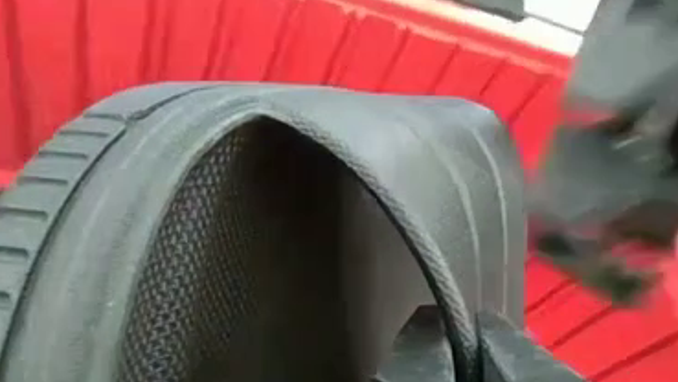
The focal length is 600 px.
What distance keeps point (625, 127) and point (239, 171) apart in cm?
14.4

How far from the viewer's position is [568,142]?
7.83 inches

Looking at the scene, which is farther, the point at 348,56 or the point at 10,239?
the point at 348,56

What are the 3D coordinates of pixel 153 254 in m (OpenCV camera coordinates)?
(-0.027, 0.010, 0.093)

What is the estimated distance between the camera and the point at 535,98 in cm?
36.6

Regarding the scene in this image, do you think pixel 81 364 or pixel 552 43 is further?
pixel 552 43

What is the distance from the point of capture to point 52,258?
0.280 feet

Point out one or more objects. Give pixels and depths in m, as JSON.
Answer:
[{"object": "black slide", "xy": [241, 294], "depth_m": 0.115}]

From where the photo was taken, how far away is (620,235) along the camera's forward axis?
0.21 metres

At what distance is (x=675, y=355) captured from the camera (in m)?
0.27

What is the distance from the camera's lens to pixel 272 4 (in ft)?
1.03

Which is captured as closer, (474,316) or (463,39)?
(474,316)

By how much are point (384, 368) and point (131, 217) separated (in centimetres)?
4.3

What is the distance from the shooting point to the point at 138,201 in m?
0.09

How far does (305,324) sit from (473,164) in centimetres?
5.2

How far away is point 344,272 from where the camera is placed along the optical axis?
0.470 ft

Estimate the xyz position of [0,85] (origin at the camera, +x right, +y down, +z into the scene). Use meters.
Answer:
(-0.183, -0.057, 0.351)

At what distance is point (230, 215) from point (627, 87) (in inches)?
4.07
